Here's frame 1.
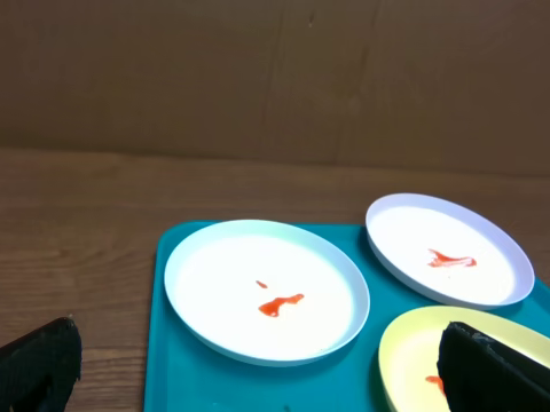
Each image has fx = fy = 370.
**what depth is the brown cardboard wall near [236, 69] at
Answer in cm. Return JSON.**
{"result_cm": 55.0}

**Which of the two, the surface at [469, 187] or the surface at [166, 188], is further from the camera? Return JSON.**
{"result": "surface at [469, 187]"}

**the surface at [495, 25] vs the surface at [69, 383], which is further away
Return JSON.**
{"result": "surface at [495, 25]"}

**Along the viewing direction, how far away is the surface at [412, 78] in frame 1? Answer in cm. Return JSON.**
{"result_cm": 61.9}

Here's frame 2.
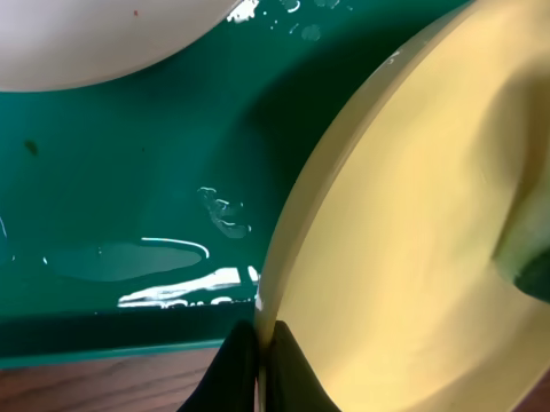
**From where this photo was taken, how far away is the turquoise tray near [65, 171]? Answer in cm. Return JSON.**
{"result_cm": 13.6}

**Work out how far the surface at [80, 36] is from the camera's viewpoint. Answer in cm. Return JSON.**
{"result_cm": 11.5}

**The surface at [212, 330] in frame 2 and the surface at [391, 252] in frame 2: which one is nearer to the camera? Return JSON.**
{"result": "surface at [391, 252] in frame 2"}

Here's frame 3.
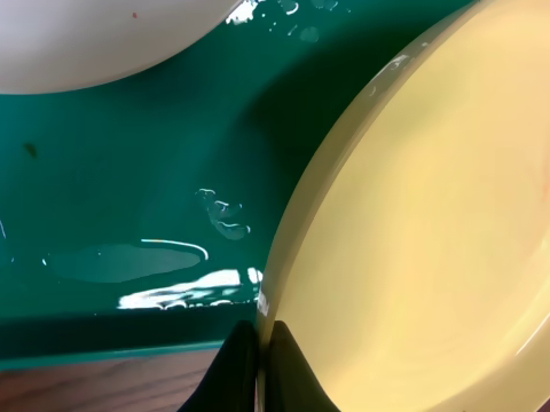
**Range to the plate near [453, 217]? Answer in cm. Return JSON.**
{"result_cm": 12.6}

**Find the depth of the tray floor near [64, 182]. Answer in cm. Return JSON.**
{"result_cm": 13.8}

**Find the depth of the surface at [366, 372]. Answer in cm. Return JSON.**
{"result_cm": 12.9}

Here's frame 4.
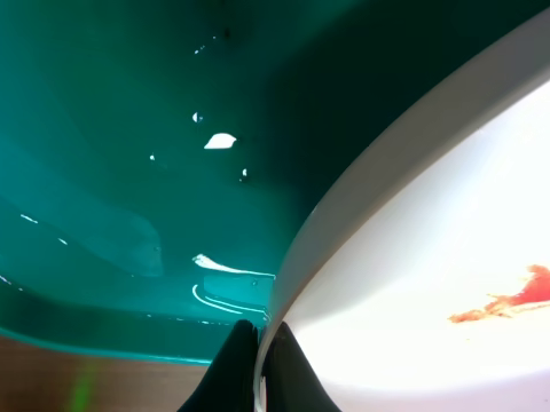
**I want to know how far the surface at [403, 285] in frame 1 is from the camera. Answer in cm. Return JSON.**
{"result_cm": 39.3}

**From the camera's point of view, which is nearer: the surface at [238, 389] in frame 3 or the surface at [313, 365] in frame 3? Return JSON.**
{"result": "surface at [238, 389] in frame 3"}

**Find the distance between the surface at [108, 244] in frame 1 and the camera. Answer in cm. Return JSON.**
{"result_cm": 38.0}

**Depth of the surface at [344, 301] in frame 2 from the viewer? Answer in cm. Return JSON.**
{"result_cm": 11.6}

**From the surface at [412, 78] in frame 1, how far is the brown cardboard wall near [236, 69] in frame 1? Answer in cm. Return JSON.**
{"result_cm": 29.0}

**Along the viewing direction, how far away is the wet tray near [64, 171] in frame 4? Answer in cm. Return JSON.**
{"result_cm": 10.6}

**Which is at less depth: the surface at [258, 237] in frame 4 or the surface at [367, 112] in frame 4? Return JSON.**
{"result": "surface at [367, 112] in frame 4"}

